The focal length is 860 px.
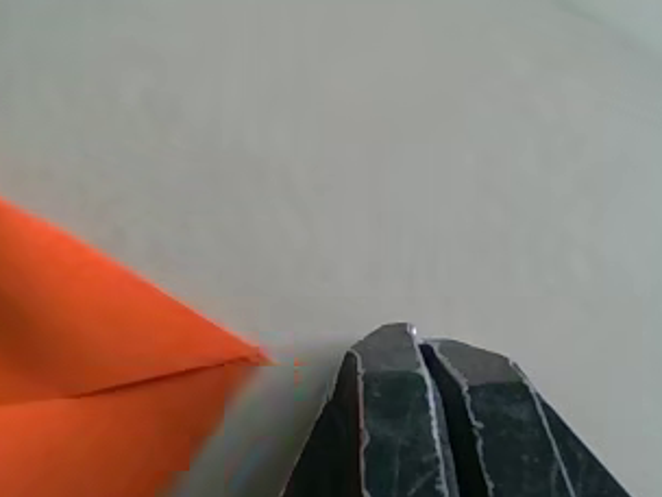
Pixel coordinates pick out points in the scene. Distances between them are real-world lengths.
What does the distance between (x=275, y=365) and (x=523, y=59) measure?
0.067 m

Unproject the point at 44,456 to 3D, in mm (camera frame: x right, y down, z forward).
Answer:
(-33, 24, 98)

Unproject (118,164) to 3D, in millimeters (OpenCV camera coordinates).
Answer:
(-29, -11, 118)

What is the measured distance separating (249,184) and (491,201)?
0.035 m

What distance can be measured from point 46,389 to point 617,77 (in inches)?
3.90

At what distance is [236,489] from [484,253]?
46 millimetres

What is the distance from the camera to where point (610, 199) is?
0.125 m

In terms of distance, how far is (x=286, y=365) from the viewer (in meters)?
0.106

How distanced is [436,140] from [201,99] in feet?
0.115

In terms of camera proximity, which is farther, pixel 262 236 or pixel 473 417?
pixel 262 236

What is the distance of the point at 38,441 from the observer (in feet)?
0.325

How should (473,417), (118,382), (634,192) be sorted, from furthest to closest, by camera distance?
(634,192) > (118,382) > (473,417)

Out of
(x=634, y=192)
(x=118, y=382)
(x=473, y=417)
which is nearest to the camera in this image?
(x=473, y=417)

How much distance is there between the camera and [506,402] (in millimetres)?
77

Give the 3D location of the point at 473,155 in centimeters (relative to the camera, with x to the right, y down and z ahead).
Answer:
(2.1, -1.4, 12.6)

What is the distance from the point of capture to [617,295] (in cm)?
11.6

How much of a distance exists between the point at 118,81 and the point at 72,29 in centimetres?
1.2

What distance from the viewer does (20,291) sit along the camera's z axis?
0.105 m

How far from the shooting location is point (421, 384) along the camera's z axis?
0.080 meters

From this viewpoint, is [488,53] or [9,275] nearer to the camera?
[9,275]

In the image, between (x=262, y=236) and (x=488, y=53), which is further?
(x=488, y=53)

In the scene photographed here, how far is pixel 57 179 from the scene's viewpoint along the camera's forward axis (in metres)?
0.116

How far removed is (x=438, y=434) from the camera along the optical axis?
0.071 meters
